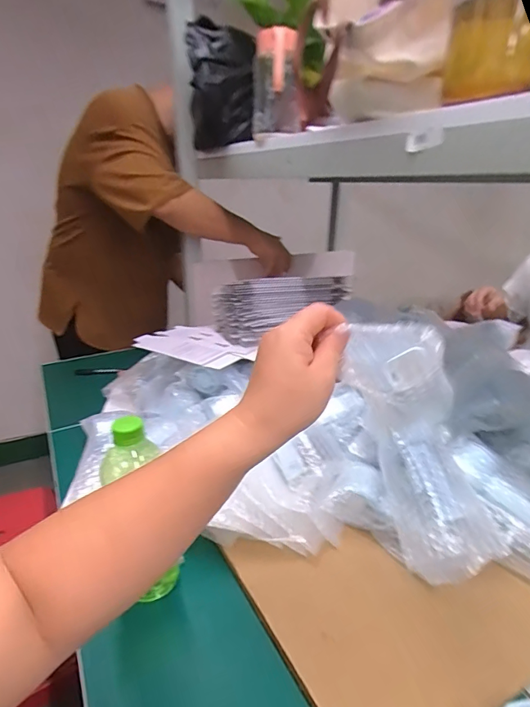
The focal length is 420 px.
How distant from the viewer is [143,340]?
0.83m

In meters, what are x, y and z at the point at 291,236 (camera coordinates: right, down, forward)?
(0.066, -0.291, 1.034)

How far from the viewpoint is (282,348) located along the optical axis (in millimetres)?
363

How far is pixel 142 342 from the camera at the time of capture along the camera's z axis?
82.9 cm

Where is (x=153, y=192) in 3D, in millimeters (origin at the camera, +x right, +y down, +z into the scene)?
(-217, -314, 814)

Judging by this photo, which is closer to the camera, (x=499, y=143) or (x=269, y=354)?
(x=269, y=354)

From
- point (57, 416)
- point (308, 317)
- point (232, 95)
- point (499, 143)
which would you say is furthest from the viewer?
point (57, 416)

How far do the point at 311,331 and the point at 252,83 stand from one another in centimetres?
53.6

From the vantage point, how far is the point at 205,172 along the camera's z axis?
34.49 inches

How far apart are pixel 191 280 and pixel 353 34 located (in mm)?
735

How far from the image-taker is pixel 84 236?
103.5 centimetres

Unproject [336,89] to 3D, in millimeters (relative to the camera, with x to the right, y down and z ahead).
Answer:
(82, -301, 475)

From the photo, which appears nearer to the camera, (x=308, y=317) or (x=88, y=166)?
(x=308, y=317)

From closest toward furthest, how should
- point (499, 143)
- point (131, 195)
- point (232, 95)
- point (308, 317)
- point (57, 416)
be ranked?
point (308, 317)
point (499, 143)
point (232, 95)
point (131, 195)
point (57, 416)

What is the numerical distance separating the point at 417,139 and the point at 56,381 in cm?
91.9

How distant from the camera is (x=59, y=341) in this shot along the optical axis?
1.19 m

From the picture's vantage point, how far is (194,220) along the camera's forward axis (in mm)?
871

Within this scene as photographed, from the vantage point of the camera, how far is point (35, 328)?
115.2cm

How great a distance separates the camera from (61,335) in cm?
117.9

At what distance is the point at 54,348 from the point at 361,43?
110.5cm

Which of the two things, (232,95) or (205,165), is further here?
(205,165)

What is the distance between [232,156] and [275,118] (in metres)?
0.13

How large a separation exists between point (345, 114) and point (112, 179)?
1.696ft
